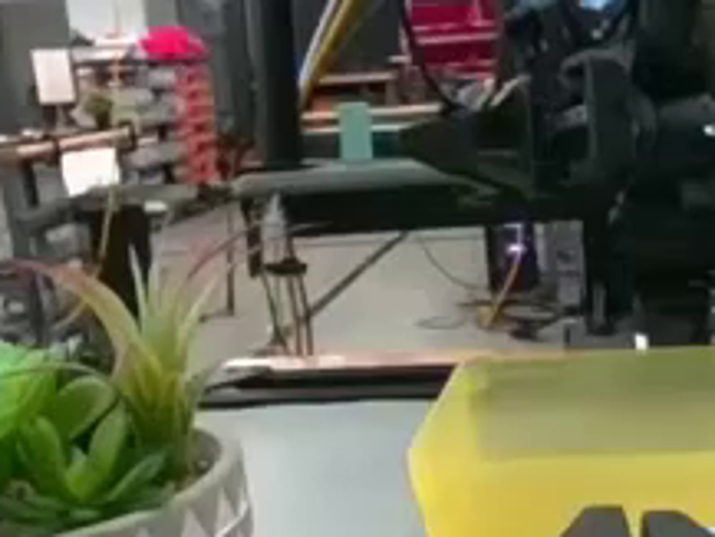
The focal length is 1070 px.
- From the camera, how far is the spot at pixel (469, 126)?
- 57.4 centimetres
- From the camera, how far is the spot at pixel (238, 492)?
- 36.8 centimetres
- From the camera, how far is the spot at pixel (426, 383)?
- 69.8 centimetres
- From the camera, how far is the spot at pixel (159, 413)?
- 34.3 centimetres
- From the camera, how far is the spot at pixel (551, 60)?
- 55.2 centimetres
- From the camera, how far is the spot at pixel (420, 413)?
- 63.7 centimetres
